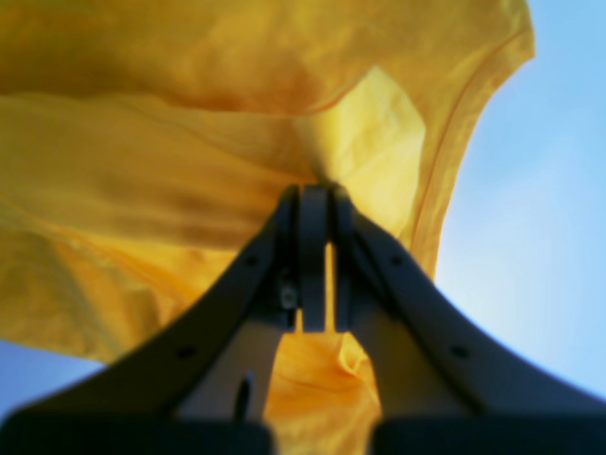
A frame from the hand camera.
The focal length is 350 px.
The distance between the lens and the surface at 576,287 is 22 centimeters.
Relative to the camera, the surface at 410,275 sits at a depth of 8 centimeters.
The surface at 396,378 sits 7 centimeters from the camera.
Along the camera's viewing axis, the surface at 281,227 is 10 centimeters out.
